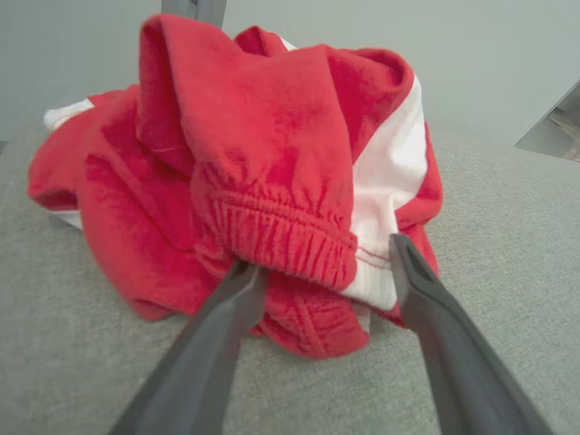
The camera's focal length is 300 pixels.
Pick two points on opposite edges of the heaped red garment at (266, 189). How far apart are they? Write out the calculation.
Real size: about 17.1 cm
Endpoints: (40, 149), (430, 218)
Apparent size = sqrt((430 - 40)^2 + (218 - 149)^2) = 396 px
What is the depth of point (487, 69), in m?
0.667
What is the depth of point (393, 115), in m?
0.118
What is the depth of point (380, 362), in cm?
12.8
